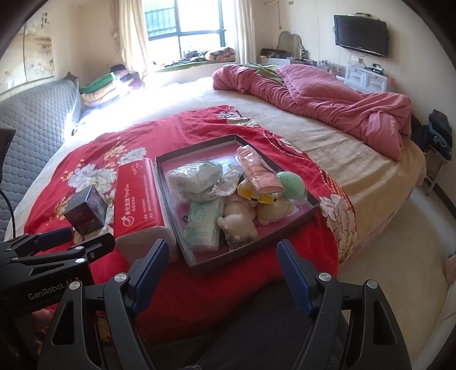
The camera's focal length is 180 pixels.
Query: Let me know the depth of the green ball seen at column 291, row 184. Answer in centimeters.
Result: That's 24.5 cm.
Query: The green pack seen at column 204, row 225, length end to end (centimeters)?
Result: 7.0 cm end to end.
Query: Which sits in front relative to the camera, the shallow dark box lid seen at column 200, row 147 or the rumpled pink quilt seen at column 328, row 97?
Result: The shallow dark box lid, I think.
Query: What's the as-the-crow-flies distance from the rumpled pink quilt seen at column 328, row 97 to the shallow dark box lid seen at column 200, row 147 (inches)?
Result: About 24.5 in, straight-line.
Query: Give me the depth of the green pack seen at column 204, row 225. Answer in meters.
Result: The camera is 0.224 m from the green pack seen at column 204, row 225.
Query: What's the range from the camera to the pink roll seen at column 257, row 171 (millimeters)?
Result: That's 233 mm.
